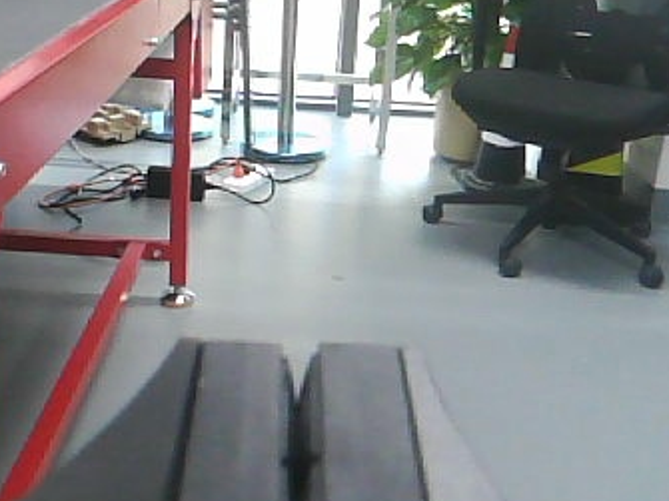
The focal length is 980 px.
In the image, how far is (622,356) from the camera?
7.129 ft

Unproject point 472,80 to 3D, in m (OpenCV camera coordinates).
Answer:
(0.361, -0.447, 2.577)

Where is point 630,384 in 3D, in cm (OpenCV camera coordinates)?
(59.9, 27.0, 206.0)

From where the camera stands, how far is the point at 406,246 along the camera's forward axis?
8.790ft

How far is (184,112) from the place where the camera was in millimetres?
2074

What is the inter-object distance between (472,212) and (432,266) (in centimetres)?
47.8

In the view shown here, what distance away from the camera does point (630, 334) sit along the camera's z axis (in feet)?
7.451

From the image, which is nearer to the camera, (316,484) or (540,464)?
(316,484)

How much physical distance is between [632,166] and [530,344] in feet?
3.434

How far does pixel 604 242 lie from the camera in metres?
2.816

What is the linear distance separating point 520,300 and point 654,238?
665mm

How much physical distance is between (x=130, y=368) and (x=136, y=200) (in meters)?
1.014

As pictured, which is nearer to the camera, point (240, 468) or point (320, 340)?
point (240, 468)

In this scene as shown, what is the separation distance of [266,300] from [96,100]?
122.9 centimetres

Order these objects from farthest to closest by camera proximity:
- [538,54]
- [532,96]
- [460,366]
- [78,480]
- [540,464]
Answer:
[538,54]
[532,96]
[460,366]
[540,464]
[78,480]

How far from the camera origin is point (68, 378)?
64.35 inches

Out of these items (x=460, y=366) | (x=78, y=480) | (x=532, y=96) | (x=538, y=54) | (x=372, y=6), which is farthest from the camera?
(x=372, y=6)

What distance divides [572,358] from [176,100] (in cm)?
100.7

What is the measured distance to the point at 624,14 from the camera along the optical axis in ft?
8.933

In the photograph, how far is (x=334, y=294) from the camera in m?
2.354

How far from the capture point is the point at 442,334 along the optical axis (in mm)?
2202

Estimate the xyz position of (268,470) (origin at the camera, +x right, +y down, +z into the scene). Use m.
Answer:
(-0.006, 0.021, 0.095)

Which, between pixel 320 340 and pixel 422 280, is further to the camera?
pixel 422 280
